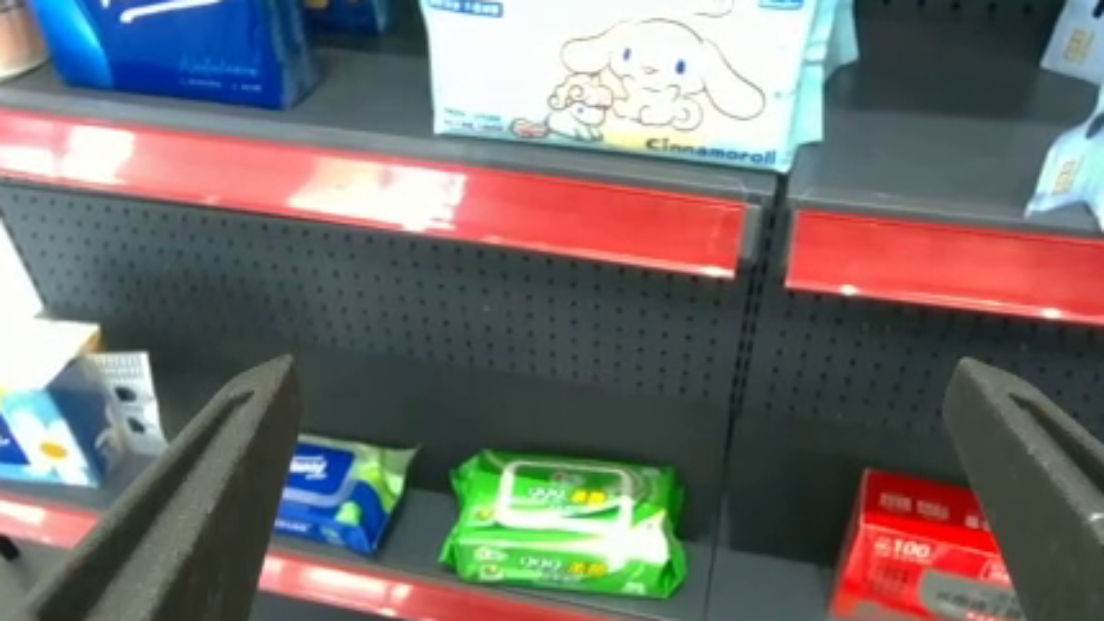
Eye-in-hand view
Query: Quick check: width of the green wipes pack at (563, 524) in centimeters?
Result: 11.1 cm
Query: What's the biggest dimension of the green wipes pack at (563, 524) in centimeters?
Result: 17.8 cm
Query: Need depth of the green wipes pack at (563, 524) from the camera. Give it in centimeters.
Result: 70.6 cm
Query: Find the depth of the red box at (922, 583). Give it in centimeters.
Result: 67.5 cm
